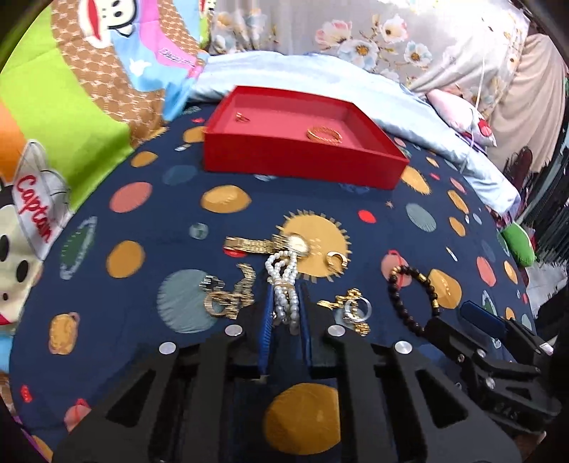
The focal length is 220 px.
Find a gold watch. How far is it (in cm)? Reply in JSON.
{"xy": [293, 242], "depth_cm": 17.5}
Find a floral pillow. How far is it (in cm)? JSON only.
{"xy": [449, 110], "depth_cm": 74.1}
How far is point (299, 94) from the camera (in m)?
0.367
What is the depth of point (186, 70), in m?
0.371
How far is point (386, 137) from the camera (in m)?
0.274
